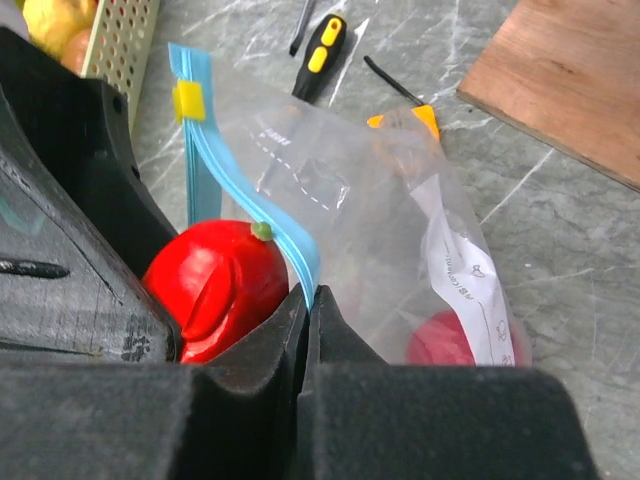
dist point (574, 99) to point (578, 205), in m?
Just about 0.087 m.
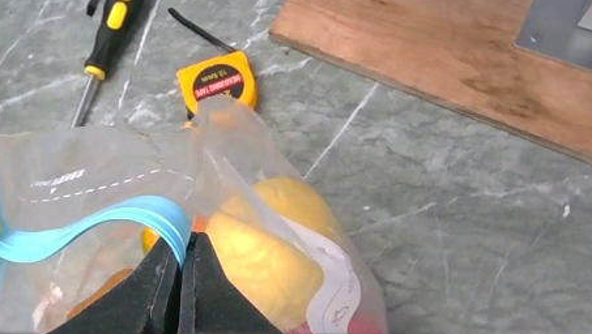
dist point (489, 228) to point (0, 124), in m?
Just about 0.393 m.
